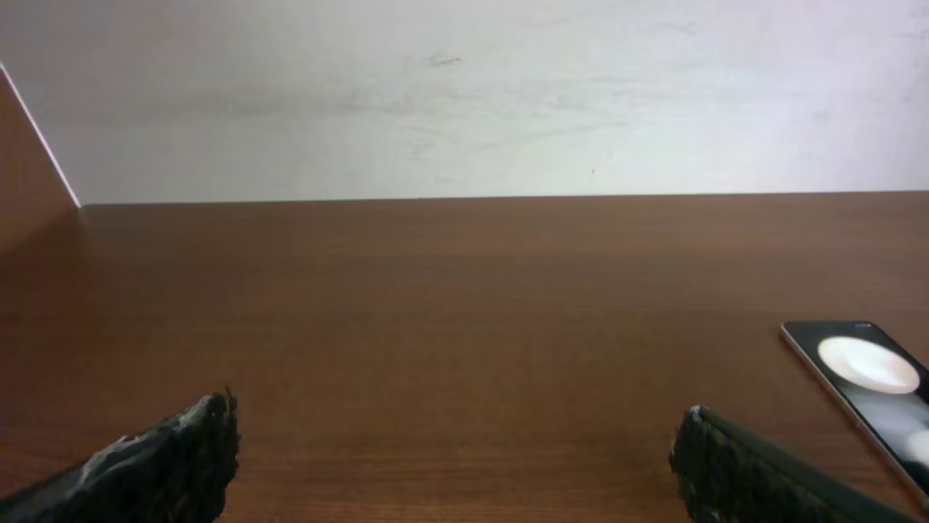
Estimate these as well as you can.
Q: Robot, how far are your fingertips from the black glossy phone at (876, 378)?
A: 14.3 in
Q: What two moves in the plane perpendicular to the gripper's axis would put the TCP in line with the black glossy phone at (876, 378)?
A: 11.1 in right, 5.5 in down
